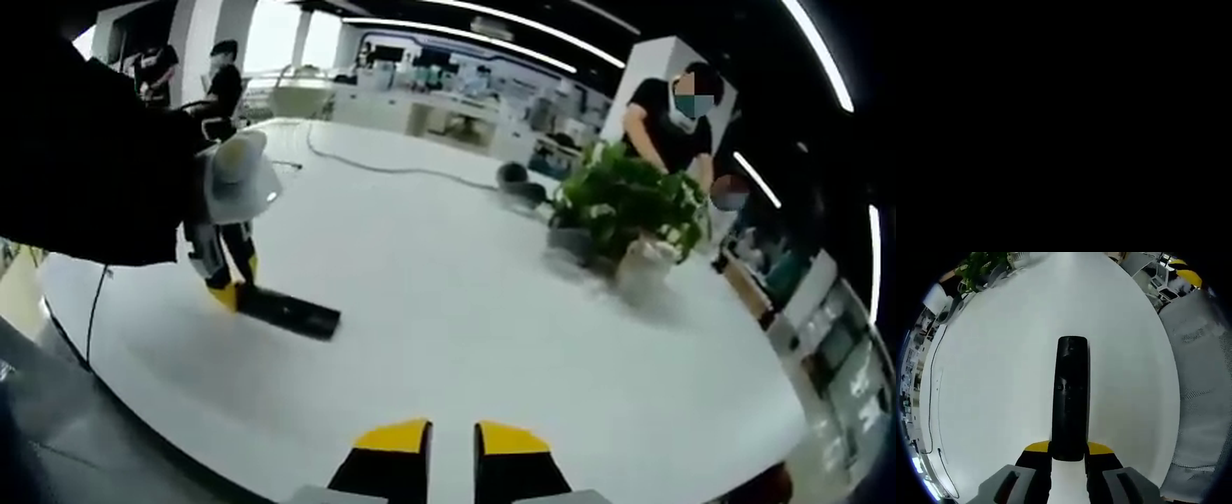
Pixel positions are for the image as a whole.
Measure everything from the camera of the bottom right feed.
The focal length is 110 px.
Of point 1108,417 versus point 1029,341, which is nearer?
point 1108,417

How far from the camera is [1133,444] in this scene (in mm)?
116

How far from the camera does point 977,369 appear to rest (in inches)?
5.58

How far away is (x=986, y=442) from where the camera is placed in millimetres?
122

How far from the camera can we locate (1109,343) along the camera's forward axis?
14.0 cm

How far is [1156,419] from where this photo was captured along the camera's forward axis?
12.0cm

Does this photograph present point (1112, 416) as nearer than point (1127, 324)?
Yes

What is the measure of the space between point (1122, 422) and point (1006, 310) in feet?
0.931

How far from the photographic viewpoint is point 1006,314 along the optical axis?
0.159m

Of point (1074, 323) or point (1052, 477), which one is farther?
point (1074, 323)

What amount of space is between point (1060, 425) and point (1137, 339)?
0.166 m

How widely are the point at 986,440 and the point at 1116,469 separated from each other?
17.8 cm

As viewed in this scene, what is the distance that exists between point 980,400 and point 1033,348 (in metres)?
0.119

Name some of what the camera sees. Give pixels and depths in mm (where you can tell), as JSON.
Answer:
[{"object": "white table", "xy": [990, 384], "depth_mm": 136}, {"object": "thin cable", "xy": [930, 409]}, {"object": "grey mesh chair", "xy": [1206, 384]}, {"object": "long black remote control", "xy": [1071, 397], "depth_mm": 113}]

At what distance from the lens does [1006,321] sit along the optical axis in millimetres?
156

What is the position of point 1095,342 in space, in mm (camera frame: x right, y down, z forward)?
(36, -61, 141)

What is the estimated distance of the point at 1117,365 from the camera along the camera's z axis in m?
0.134

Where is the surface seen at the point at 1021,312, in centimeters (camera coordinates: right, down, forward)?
(-8.8, -13.5, 15.7)
